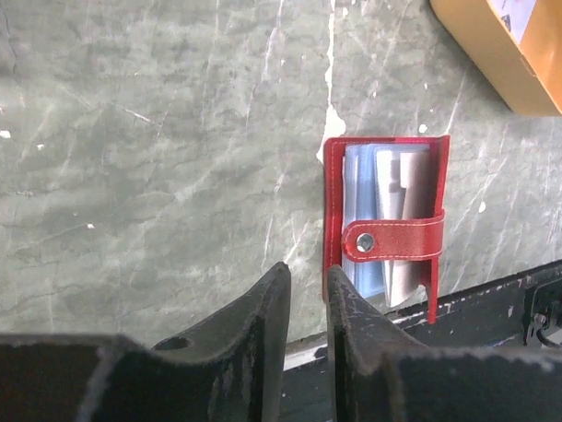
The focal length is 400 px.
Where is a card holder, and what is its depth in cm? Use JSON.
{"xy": [361, 241], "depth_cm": 19.8}
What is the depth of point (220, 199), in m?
0.200
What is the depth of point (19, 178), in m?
0.150
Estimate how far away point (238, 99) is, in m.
0.197
